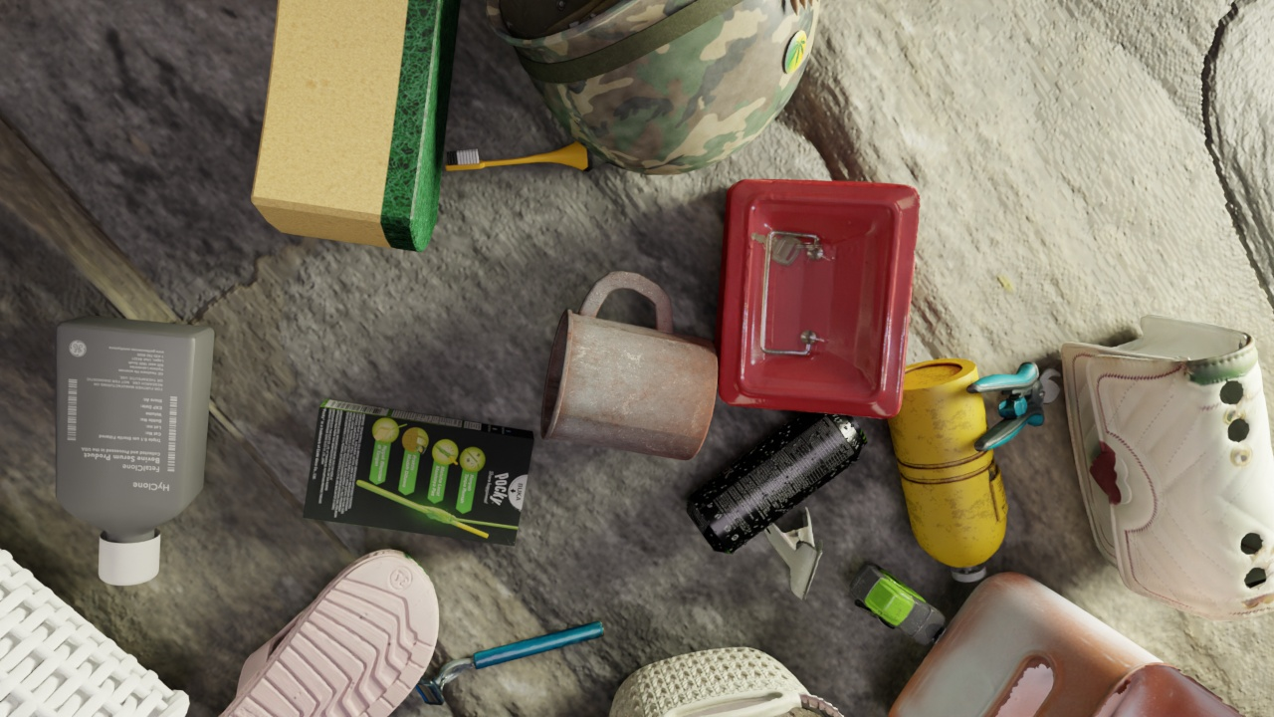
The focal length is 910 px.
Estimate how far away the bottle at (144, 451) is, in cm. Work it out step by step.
Edges: (136, 321), (120, 585)
True span parallel to the image plane ~ 17.7 cm
Span in the image = sqrt((136 - 120)**2 + (585 - 321)**2) = 264 px
Distance from the camera = focal length * true span / span in the image = 910 * 17.7 / 264 = 61.0 cm
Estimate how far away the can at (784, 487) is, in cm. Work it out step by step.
Edges: (700, 532), (851, 418)
True span parallel to the image plane ~ 14.0 cm
Span in the image = sqrt((851 - 700)**2 + (532 - 418)**2) = 189 px
Distance from the camera = focal length * true span / span in the image = 910 * 14.0 / 189 = 67.4 cm
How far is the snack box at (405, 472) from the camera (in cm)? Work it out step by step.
Edges: (312, 457), (526, 491)
True span parallel to the image plane ~ 15.4 cm
Span in the image = sqrt((526 - 312)**2 + (491 - 457)**2) = 217 px
Distance from the camera = focal length * true span / span in the image = 910 * 15.4 / 217 = 64.6 cm
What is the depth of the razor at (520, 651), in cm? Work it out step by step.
Edges: (422, 699), (602, 622)
True span parallel to the image plane ~ 14.7 cm
Span in the image = sqrt((602 - 422)**2 + (699 - 622)**2) = 196 px
Distance from the camera = focal length * true span / span in the image = 910 * 14.7 / 196 = 68.2 cm
